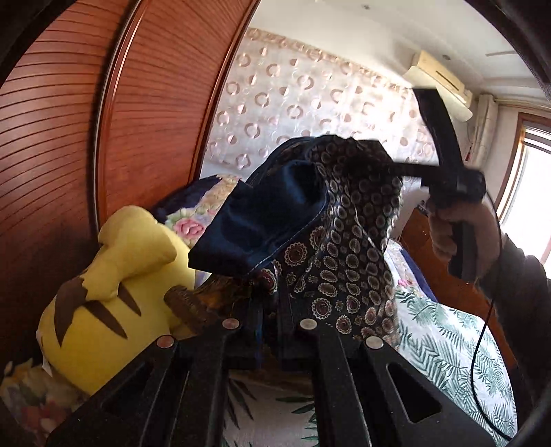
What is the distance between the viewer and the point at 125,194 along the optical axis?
0.56 meters

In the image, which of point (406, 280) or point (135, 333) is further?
point (406, 280)

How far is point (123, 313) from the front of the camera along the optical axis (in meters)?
0.23

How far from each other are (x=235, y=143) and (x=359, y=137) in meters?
1.13

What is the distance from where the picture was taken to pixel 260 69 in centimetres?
147.9

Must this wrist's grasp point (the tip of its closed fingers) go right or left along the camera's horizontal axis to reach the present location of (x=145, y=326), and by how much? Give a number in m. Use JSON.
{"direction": "left", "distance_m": 0.187}

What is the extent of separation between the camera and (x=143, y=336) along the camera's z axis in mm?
244

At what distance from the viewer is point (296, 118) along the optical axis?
5.460ft

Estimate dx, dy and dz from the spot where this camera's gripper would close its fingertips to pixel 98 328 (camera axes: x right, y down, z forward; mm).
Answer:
(-217, 89, 52)

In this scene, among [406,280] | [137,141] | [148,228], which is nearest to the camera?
[148,228]

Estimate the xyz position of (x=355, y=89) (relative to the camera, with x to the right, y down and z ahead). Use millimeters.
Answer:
(752, -1248, 1455)

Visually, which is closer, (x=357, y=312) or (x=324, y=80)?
(x=357, y=312)

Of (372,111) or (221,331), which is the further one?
(372,111)

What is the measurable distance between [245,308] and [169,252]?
0.945ft

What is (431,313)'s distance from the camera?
29.3 cm

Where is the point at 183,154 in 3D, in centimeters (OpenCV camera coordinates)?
(-38.9, -34.5, 86.3)

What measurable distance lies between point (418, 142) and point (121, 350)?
2.35 meters

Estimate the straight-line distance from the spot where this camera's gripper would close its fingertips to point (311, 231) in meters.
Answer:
0.04

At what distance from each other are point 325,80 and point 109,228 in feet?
6.28

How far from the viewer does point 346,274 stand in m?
0.14

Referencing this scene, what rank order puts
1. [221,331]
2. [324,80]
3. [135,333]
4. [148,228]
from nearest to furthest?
[221,331]
[135,333]
[148,228]
[324,80]

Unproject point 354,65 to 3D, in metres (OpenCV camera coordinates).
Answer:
(0.751, -1.468, 1.341)

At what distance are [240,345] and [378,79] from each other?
215.2cm

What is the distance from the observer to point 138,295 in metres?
0.28

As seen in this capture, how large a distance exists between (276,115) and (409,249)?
1.80m

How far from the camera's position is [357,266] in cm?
15.1

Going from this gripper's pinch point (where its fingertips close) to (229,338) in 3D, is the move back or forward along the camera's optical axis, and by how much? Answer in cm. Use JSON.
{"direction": "back", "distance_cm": 6.1}
